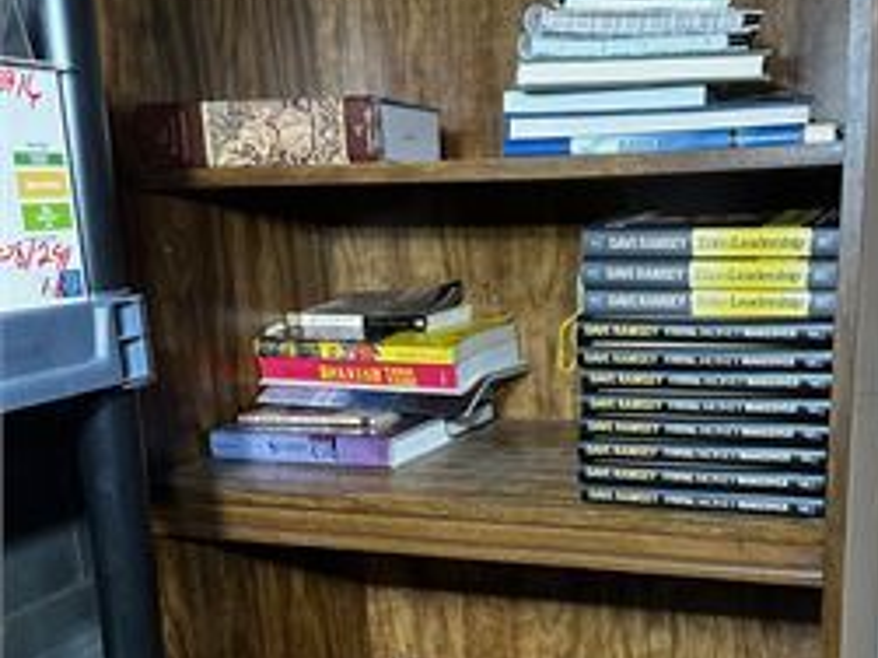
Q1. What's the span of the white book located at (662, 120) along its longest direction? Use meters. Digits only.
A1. 0.29

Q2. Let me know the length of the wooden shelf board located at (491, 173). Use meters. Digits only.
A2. 0.70

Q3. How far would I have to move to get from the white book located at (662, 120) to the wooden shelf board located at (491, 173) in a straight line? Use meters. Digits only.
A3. 0.18

